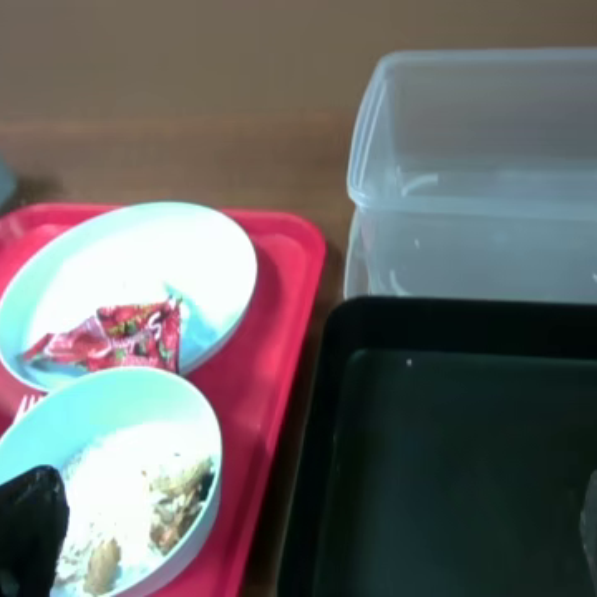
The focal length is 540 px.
- Suppose the robot wants the small red crinkled snack wrapper at (126, 337) to leave its view as fast as possible. Should it rotate the camera left or right?
- right
- Splitting the photo into two halves along a vertical line through the gripper, is the small red crinkled snack wrapper at (126, 337) missing from the left or right part?
- right
